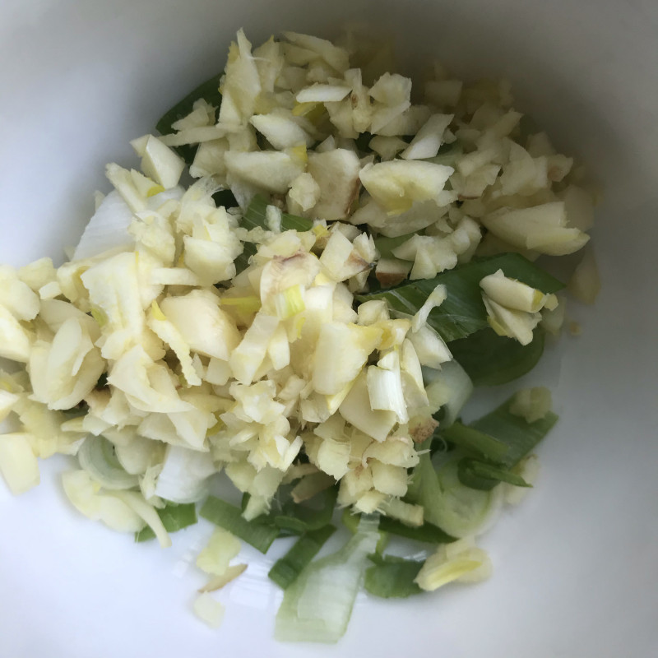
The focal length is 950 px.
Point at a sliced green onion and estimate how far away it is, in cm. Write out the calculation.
Pixel: (463, 293)
Endpoints: (358, 299), (552, 276)
Apparent size = sqrt((552 - 358)^2 + (299 - 276)^2) = 195 px
Actual size ≈ 2.5 cm
Distance = focal length * actual size / apparent size = 950 * 2.5 / 195 = 12.2 cm
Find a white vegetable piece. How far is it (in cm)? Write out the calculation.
Pixel: (537, 229)
Endpoints: (481, 219), (589, 238)
Apparent size = sqrt((589 - 481)^2 + (238 - 219)^2) = 110 px
Actual size ≈ 1.4 cm
Distance = focal length * actual size / apparent size = 950 * 1.4 / 110 = 12.1 cm
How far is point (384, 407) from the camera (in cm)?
11.8
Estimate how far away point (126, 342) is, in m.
0.116
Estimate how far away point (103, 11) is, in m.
0.116
